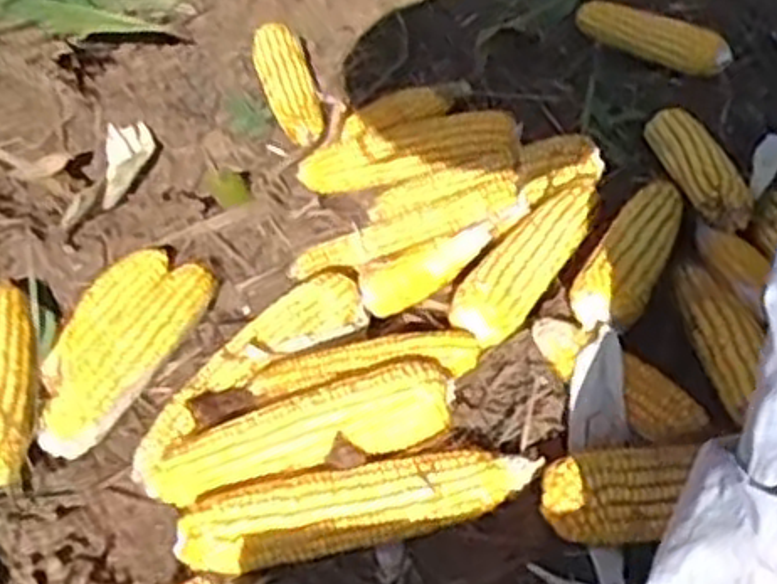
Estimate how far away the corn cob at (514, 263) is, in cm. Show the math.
Edges: (593, 179), (477, 340)
Physical size ≈ 15.3 cm
Size in pixels = √((593 − 477)² + (340 − 179)²) = 198 px
Focal length ≈ 1050 px
Distance from the camera = focal length × physical size ÷ size in pixels = 1050 × 15.3 ÷ 198 = 81.1 cm
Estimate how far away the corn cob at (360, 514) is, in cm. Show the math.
Edges: (173, 544), (544, 465)
Physical size ≈ 23.5 cm
Size in pixels = √((544 − 173)² + (544 − 465)²) = 379 px
Distance from the camera = focal length × physical size ÷ size in pixels = 1050 × 23.5 ÷ 379 = 65.1 cm
